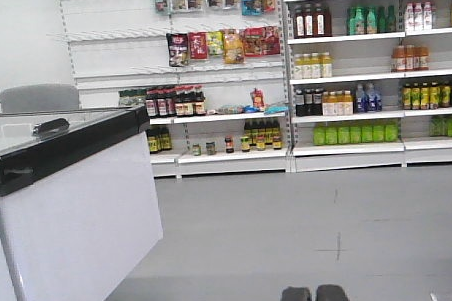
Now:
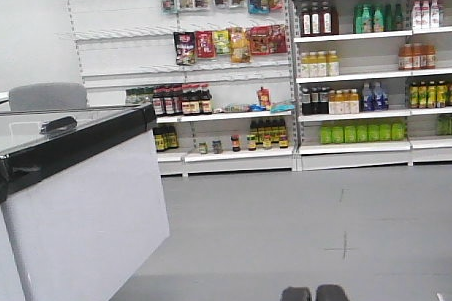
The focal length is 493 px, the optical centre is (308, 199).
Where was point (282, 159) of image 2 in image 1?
[276, 160]
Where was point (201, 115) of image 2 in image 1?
[194, 116]
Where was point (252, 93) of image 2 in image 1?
[246, 94]
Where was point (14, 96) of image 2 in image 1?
[6, 98]
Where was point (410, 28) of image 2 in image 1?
[403, 30]
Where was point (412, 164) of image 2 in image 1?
[406, 165]
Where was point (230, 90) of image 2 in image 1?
[224, 91]
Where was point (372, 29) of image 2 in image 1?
[365, 31]
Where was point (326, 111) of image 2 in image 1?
[320, 112]
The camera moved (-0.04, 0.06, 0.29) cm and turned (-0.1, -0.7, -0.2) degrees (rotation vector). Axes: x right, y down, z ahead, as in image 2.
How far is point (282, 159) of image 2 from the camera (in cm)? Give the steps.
Match in image 1: (276, 160)
Lens distortion: small
Without the rotation = (276, 160) rotated by (0.1, 0.7, 0.2) degrees = (282, 159)
Shift in x = 282 - 282 = 0 px, too small to triangulate
Depth ≈ 396.1 cm
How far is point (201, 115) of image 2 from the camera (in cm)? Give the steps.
Match in image 1: (194, 116)
Lens distortion: small
Without the rotation = (194, 116) rotated by (0.1, 0.7, 0.2) degrees = (201, 115)
Shift in x = 201 - 201 = 0 px, too small to triangulate
Depth ≈ 399.9 cm
